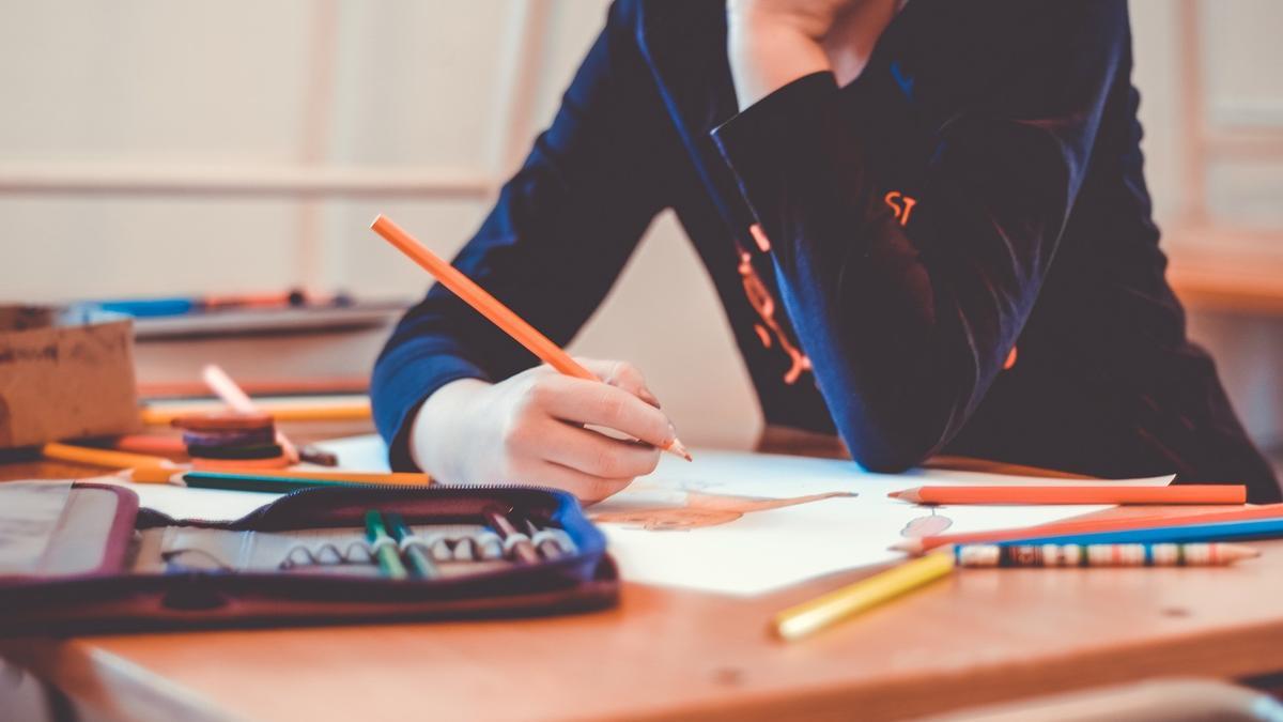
From where the picture was taken, the orange colored pencil on paper near (1077, 495) is about 106 centimetres away.
Depth comparison of the spot at pixel (940, 187) and the white sheet of paper near (769, 532): the farther is the spot at pixel (940, 187).
The z-distance from the camera to the yellow pencil near (860, 596) is 87 centimetres.
